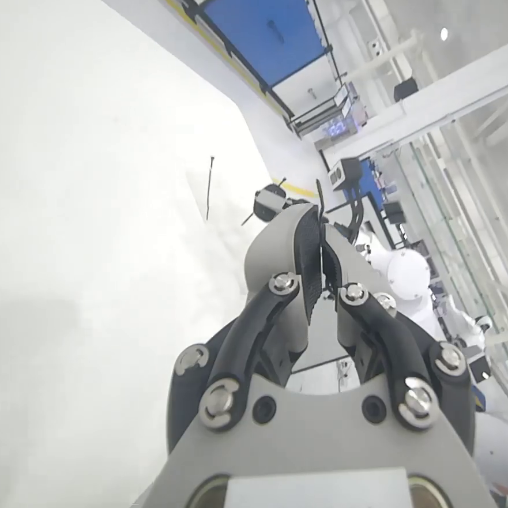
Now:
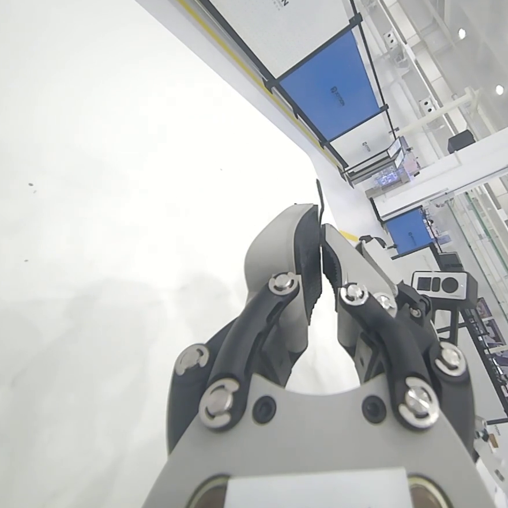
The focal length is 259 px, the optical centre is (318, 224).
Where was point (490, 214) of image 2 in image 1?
[431, 163]
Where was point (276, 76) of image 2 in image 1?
[199, 1]
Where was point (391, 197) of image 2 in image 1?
[340, 149]
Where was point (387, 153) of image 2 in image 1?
[333, 102]
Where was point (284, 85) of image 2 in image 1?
[210, 13]
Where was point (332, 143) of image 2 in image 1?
[275, 89]
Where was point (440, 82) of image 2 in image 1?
[388, 20]
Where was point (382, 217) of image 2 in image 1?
[332, 170]
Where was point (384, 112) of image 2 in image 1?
[329, 54]
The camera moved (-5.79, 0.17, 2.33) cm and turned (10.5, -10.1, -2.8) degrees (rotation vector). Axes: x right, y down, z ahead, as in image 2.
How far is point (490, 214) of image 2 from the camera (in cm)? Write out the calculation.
Same point in image 1: (431, 163)
Lens distortion: small
Without the rotation = (431, 163) rotated by (-10.5, 10.1, 2.8) degrees = (489, 215)
Parallax in x = 489 - 490 = -1 px, too small to triangulate
Estimated depth: about 498.6 cm
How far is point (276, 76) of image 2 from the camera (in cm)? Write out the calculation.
Same point in image 1: (199, 1)
Lens distortion: small
Without the rotation = (199, 1) rotated by (-10.5, 10.1, 2.8) degrees = (269, 79)
Parallax in x = 269 - 276 = -7 px, too small to triangulate
Estimated depth: about 228.9 cm
